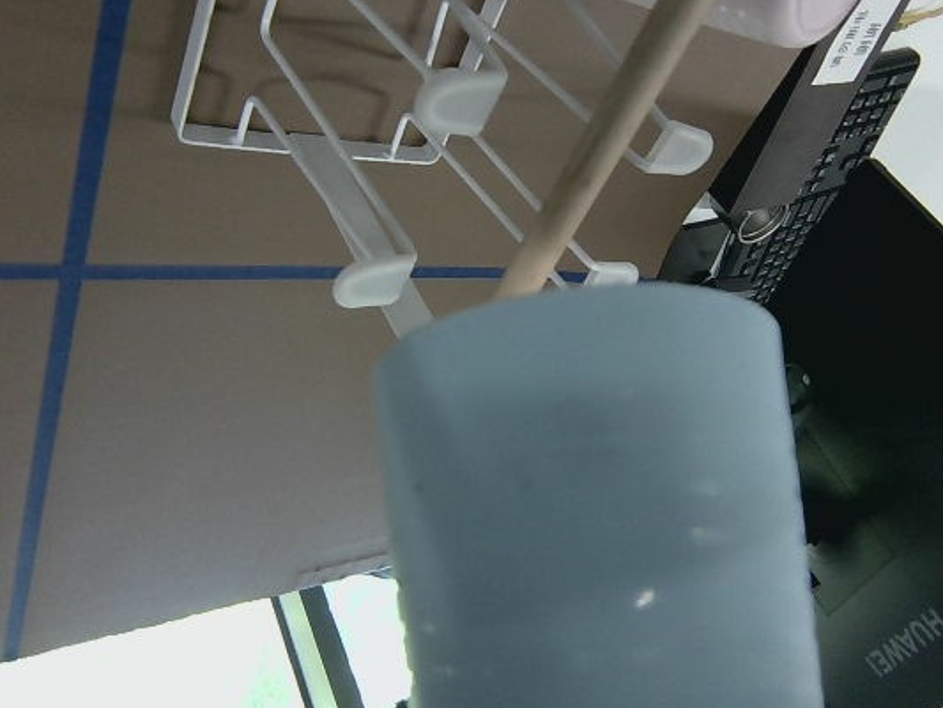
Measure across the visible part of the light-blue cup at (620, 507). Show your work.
Actual span ~ 6.3 cm
Endpoints: (389, 531), (799, 490)
Apparent span = sqrt((799 - 389)**2 + (531 - 490)**2) = 412 px
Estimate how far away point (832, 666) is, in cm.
71.5
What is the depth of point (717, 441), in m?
0.114
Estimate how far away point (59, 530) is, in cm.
52.3
